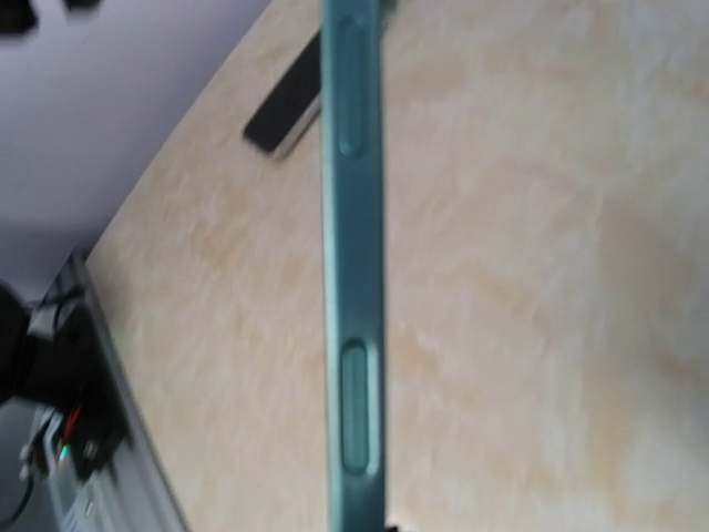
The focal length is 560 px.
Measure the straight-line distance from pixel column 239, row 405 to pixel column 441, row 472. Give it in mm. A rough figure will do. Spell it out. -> one hundred fifty-five millimetres
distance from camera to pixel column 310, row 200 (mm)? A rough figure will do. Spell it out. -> four hundred two millimetres
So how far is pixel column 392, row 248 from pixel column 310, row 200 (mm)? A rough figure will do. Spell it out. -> ninety-four millimetres
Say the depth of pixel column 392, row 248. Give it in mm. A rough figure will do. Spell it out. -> three hundred thirty-three millimetres
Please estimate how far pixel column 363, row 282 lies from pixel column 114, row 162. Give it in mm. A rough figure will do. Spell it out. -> six hundred forty-four millimetres
